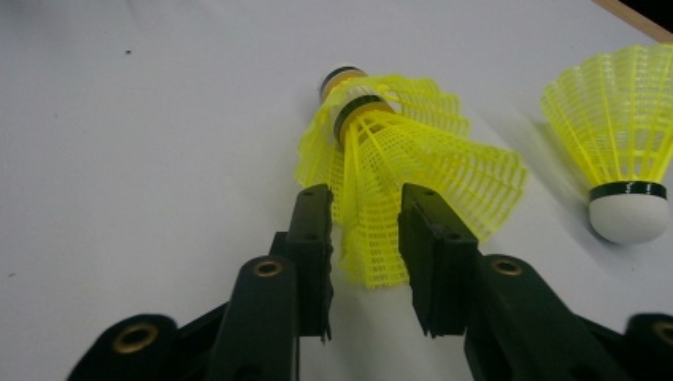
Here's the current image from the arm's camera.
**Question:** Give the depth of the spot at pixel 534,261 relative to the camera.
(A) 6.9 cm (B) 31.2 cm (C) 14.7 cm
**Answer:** (C) 14.7 cm

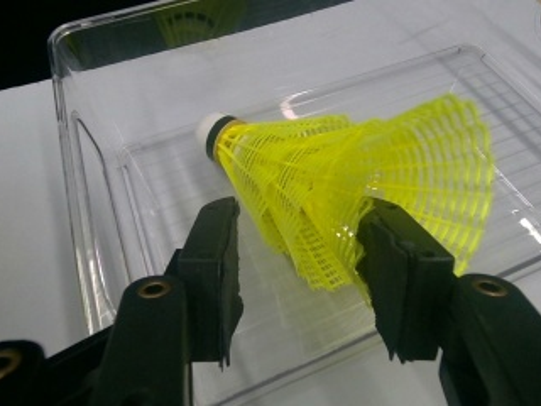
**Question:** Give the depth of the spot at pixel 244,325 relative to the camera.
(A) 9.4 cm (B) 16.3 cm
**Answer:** (B) 16.3 cm

